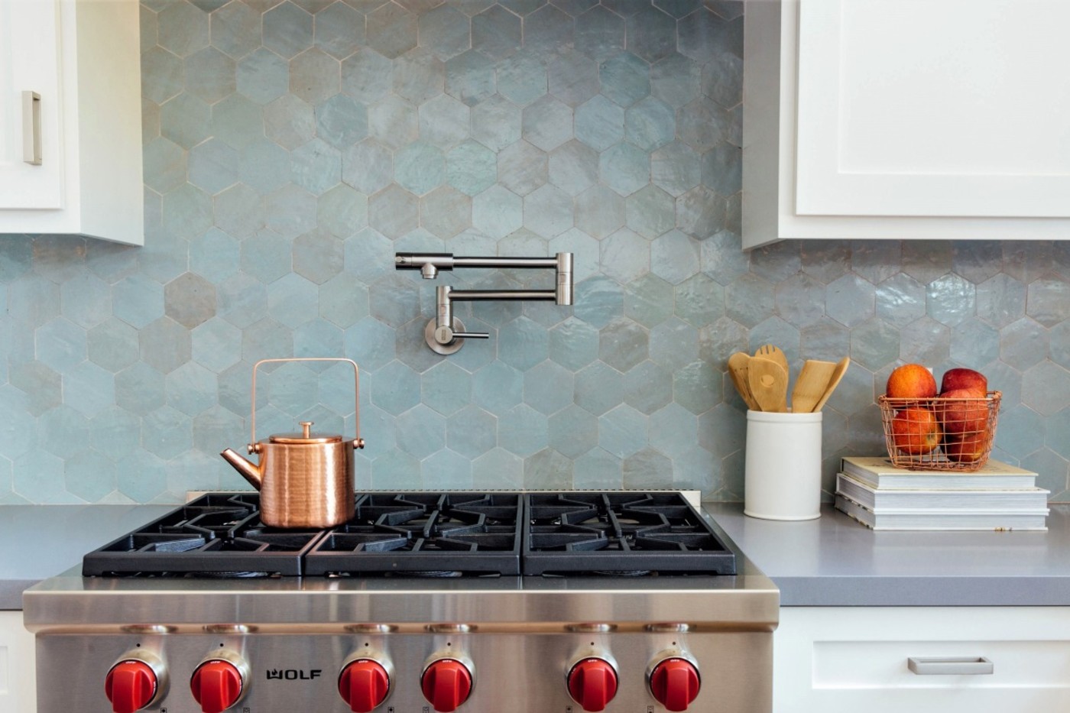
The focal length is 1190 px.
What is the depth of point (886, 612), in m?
1.639
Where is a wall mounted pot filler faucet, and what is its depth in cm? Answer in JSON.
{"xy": [452, 325], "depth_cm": 207.0}
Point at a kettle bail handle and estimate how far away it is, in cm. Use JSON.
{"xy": [308, 359], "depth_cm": 192.0}
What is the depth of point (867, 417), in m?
2.127
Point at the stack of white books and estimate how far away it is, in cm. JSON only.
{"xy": [941, 497], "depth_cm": 186.7}
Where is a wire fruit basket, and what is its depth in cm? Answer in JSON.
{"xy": [939, 432], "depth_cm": 193.3}
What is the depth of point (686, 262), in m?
2.123
